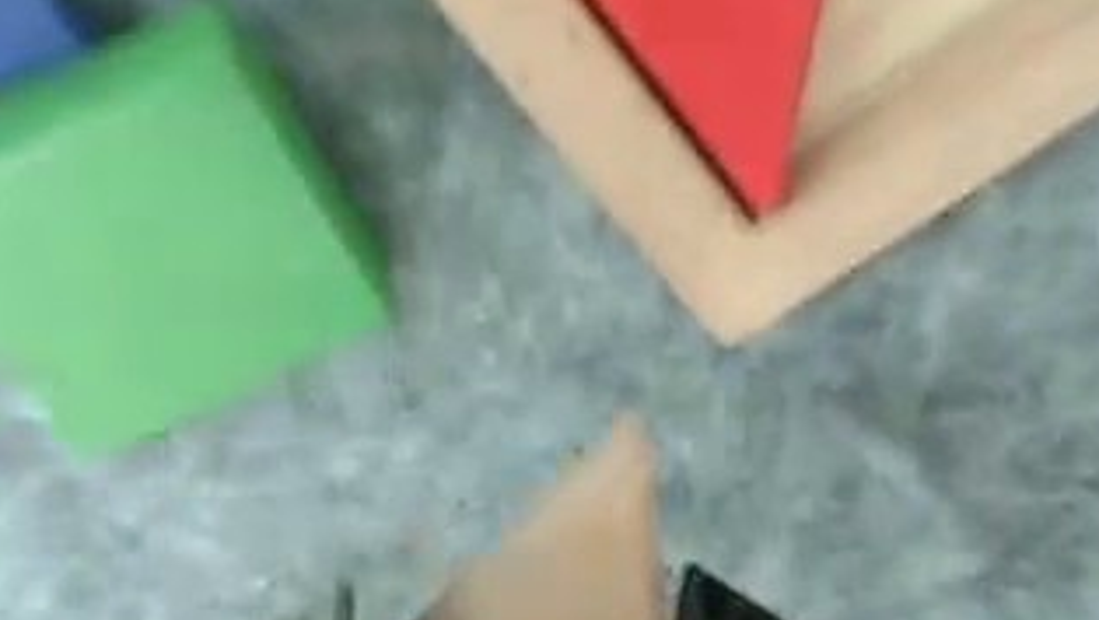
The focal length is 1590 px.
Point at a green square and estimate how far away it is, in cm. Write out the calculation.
Pixel: (131, 222)
Endpoints: (46, 79), (216, 409)
Size in pixels = sqrt((216 - 46)^2 + (409 - 79)^2) = 371 px
Real size ≈ 3.5 cm
Distance = focal length * real size / size in pixels = 1590 * 3.5 / 371 = 15.0 cm
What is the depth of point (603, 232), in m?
0.16
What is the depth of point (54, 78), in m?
0.13
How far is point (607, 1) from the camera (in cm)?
13.1
